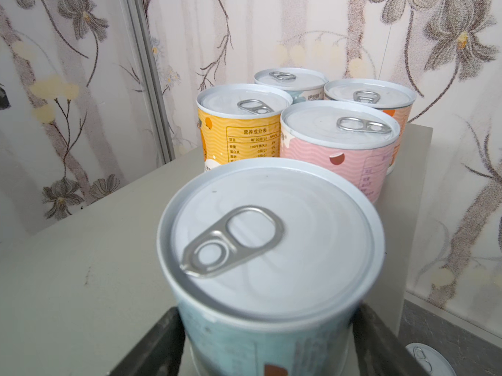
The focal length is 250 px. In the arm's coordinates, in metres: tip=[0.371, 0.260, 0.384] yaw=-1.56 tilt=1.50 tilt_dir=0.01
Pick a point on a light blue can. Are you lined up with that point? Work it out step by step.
Light blue can: at (268, 258)
Where the gripper would land if it went straight down: (264, 321)
Error right in the picture ≈ 0.002 m
Error up in the picture ≈ -0.001 m
Picture right, in the arm's axes = (cos(yaw), sin(yaw)) = (cos(-1.56), sin(-1.56)) = (0.011, -1.000)
Picture up, in the arm's axes = (-sin(yaw), cos(yaw)) = (1.000, 0.011)
Move = error right × picture right + error up × picture up = 0.002 × (0.011, -1.000) + (-0.001) × (1.000, 0.011) = (-0.001, -0.002) m
Target = tip + move = (0.371, 0.260) + (-0.001, -0.002) = (0.370, 0.258) m
Length of the move = √((-0.001)² + (-0.002)²) = 0.002 m
Lined up (within 0.02 m)? 0.002 < 0.02, so yes
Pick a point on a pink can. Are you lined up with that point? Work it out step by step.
Pink can: at (336, 147)
Where the gripper would land if it went straight down: (264, 321)
Error right in the picture ≈ 0.040 m
Error up in the picture ≈ 0.070 m
Picture right, in the arm's axes = (cos(yaw), sin(yaw)) = (cos(-1.56), sin(-1.56)) = (0.011, -1.000)
Picture up, in the arm's axes = (-sin(yaw), cos(yaw)) = (1.000, 0.011)
Move = error right × picture right + error up × picture up = 0.040 × (0.011, -1.000) + 0.070 × (1.000, 0.011) = (0.070, -0.039) m
Target = tip + move = (0.371, 0.260) + (0.070, -0.039) = (0.441, 0.221) m
Length of the move = √(0.070² + (-0.039)²) = 0.080 m
Lined up (within 0.02 m)? 0.080 ≥ 0.02, so no
